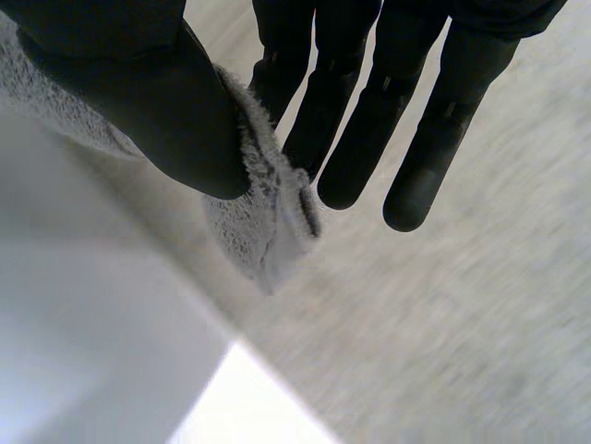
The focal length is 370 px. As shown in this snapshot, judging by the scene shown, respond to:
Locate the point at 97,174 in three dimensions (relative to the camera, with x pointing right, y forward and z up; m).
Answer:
(-0.341, 0.634, 0.078)

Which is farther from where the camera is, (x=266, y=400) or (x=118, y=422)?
(x=266, y=400)

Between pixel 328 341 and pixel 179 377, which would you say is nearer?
pixel 179 377

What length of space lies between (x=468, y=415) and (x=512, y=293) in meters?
0.199

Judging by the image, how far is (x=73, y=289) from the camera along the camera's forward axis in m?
0.384

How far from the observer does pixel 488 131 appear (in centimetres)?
53.3

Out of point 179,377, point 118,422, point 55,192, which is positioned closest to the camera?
point 118,422

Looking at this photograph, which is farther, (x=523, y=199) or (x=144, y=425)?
(x=523, y=199)

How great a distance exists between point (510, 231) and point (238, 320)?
0.442m

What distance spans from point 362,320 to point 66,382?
40.4cm

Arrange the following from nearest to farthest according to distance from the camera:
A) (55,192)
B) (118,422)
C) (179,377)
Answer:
1. (118,422)
2. (179,377)
3. (55,192)

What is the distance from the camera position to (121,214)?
23.76 inches

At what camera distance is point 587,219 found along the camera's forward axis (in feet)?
1.692

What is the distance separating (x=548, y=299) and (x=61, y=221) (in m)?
0.682

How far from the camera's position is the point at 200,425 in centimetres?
37.6

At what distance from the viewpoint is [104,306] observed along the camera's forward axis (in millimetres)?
401

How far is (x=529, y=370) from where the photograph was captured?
21.05 inches

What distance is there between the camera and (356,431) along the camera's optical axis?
580 millimetres

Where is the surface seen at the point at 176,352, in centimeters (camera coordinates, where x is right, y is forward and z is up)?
(-13.9, 43.7, -16.1)

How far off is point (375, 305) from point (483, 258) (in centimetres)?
17.5

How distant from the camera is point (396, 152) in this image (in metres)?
0.558

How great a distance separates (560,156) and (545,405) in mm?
366

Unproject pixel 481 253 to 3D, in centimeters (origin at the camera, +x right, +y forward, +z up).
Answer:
(28.3, 54.0, -5.2)
